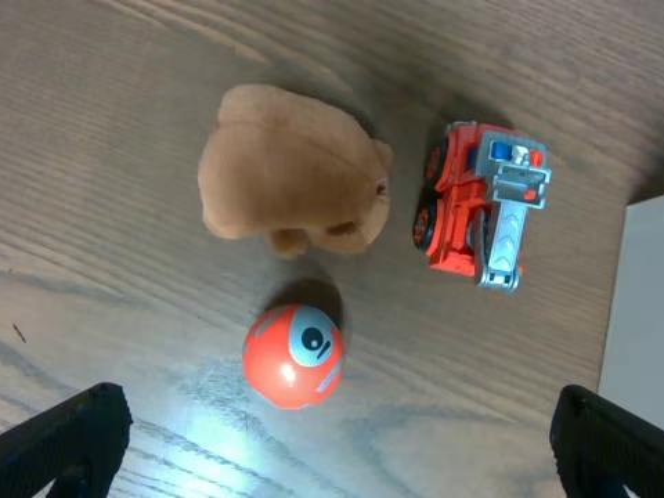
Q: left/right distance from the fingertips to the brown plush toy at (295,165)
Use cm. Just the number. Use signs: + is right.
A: -1.8
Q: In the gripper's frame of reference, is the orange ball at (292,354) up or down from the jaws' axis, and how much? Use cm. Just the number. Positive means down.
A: 8.0
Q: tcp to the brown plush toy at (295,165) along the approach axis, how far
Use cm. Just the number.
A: 14.0
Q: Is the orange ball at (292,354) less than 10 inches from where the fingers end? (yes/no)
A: Yes.
